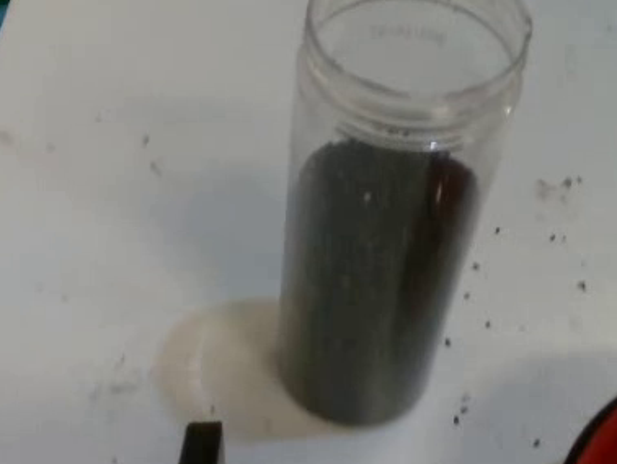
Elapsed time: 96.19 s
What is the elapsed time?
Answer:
96.19 s
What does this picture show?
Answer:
An open, clear container mostly filled with something dark stands on a white surface scattered with small dark specks.
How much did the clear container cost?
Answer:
I can't tell its price from the photo.
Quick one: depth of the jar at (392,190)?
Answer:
0.290 m.
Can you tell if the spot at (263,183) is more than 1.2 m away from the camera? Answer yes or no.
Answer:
No.
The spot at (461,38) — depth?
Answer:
0.292 m.
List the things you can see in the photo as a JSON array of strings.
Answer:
["clear open container with dark contents", "white surface", "scattered dark specks", "red and black object at the edge", "black object at the bottom edge"]
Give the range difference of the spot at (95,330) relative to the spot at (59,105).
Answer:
-0.080 m.
